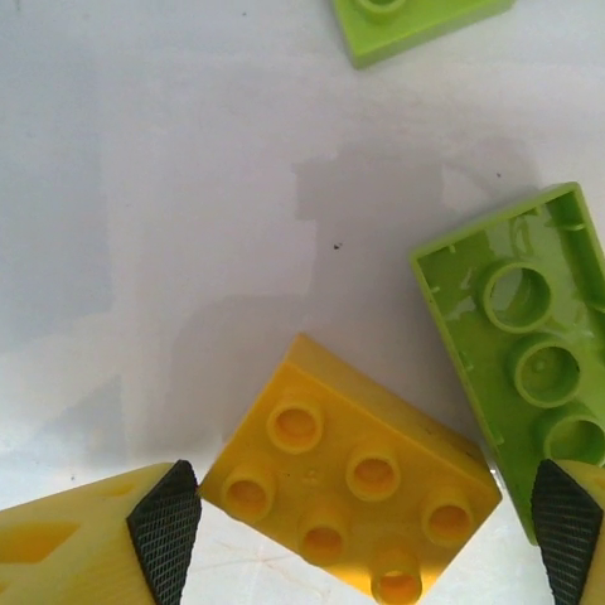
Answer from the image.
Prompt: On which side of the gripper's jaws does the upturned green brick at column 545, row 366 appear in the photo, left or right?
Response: right

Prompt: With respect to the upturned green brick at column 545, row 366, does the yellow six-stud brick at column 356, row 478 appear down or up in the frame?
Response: down

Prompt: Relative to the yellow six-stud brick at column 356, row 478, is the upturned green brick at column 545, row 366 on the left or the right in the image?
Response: right

